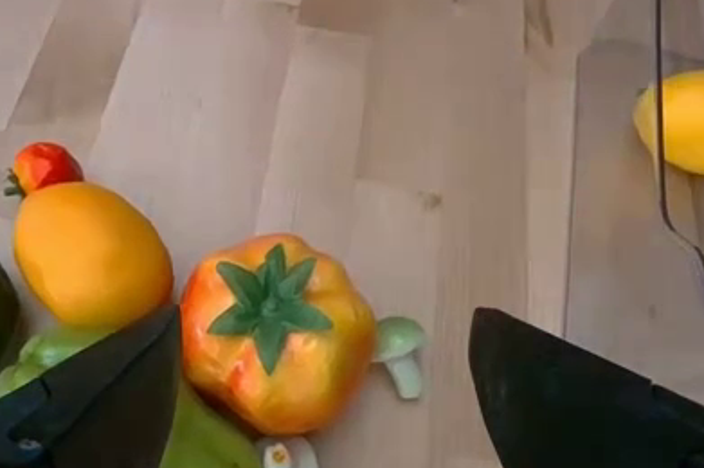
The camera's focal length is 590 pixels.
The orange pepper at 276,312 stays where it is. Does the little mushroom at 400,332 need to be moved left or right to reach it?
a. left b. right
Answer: a
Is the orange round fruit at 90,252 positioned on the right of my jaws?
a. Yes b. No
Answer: b
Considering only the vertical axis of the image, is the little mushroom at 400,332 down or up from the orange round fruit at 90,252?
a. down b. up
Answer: a
